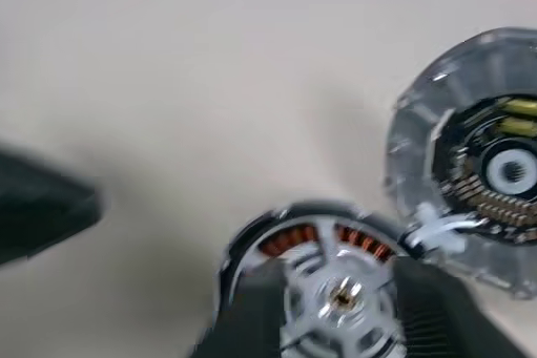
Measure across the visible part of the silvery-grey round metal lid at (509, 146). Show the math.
Physical span ≈ 9.1 cm
Opposite edges: (509, 28), (509, 291)
Span in the image = 291 - 28 = 263 px
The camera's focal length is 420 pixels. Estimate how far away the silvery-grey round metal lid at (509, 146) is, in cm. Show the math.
Depth = focal length * physical span / span in the image = 420 * 9.1 / 263 = 14.5 cm
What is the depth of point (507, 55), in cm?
12.5
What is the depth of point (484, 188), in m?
0.151
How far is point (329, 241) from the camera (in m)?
0.159
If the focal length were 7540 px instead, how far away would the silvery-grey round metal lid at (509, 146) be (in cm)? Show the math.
Depth = focal length * physical span / span in the image = 7540 * 9.1 / 263 = 260.9 cm
